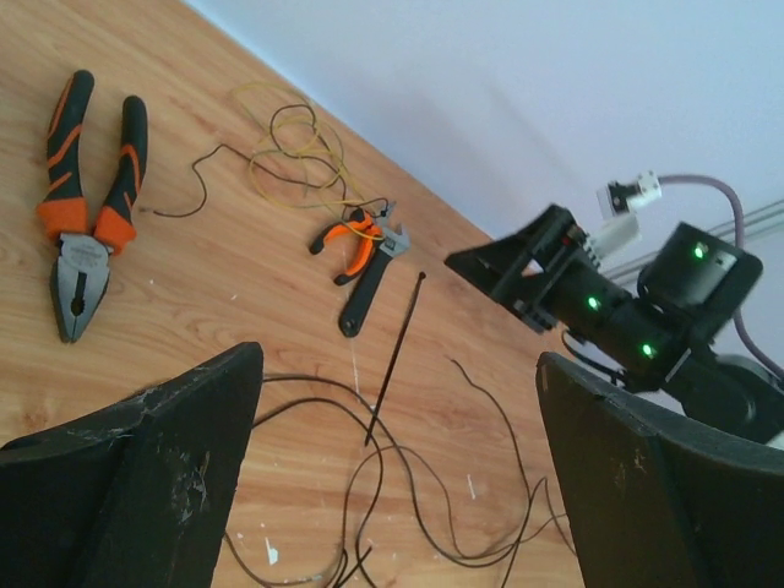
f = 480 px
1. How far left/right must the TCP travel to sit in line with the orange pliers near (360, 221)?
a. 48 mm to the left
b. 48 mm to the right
a. 48 mm to the left
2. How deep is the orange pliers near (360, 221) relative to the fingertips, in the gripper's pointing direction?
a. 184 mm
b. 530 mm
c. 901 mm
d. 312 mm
d. 312 mm
